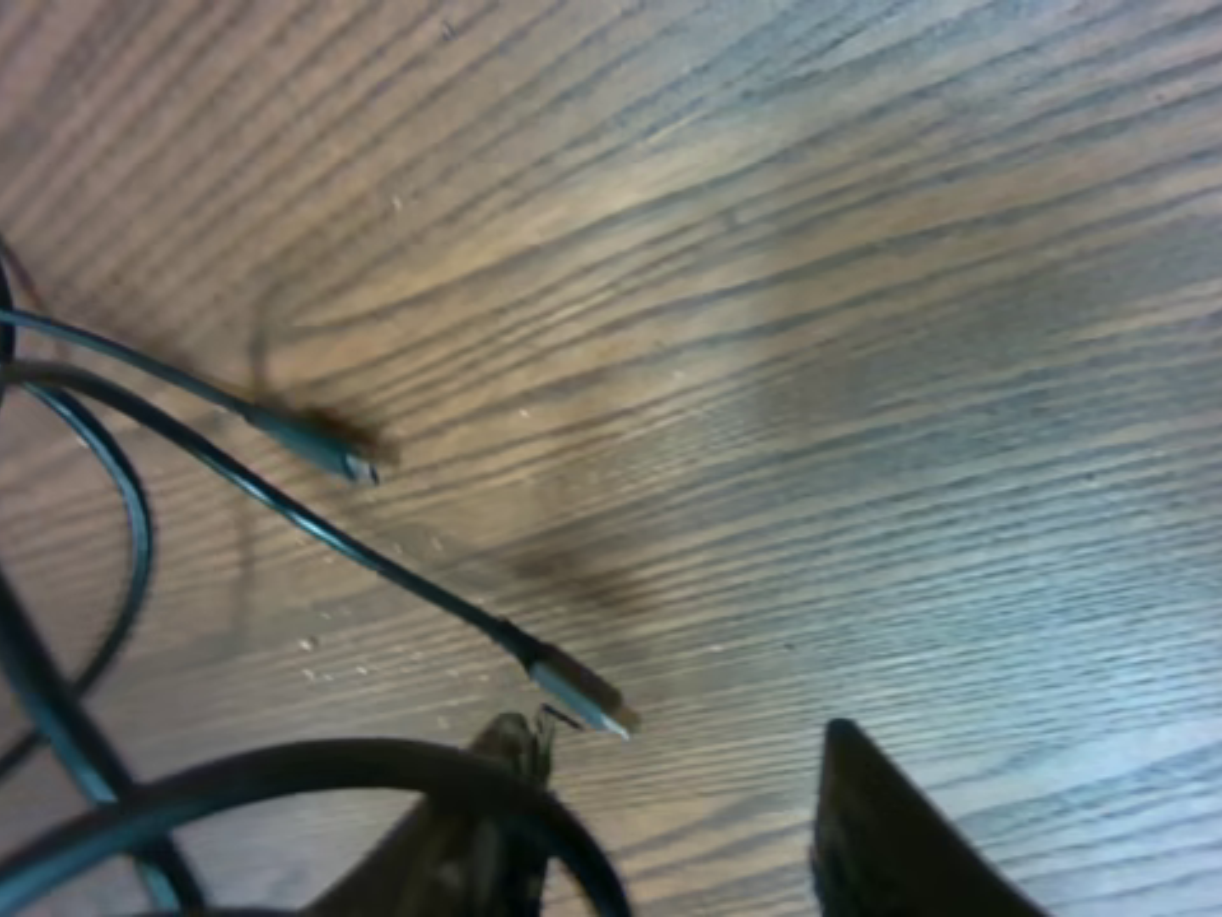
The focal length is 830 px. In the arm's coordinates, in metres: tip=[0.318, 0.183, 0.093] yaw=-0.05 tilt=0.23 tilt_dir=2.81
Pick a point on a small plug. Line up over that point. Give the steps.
Small plug: pixel (563, 676)
Spot straight below the gripper: (797, 450)
Gap right in the picture ≈ -0.060 m
Gap up in the picture ≈ -0.070 m
Picture right, in the arm's axes = (cos(yaw), sin(yaw)) = (cos(-0.05), sin(-0.05)) = (0.999, -0.050)
Picture up, in the arm's axes = (-sin(yaw), cos(yaw)) = (0.050, 0.999)
Move = gap right * picture right + gap up * picture up = -0.060 * (0.999, -0.050) + (-0.070) * (0.050, 0.999) = (-0.063, -0.067) m
Target = tip + move = (0.318, 0.183) + (-0.063, -0.067) = (0.255, 0.116) m
Length of the move = sqrt((-0.063)^2 + (-0.067)^2) = 0.092 m
Already lined up (within 0.02 m)? 0.092 >= 0.02, so no
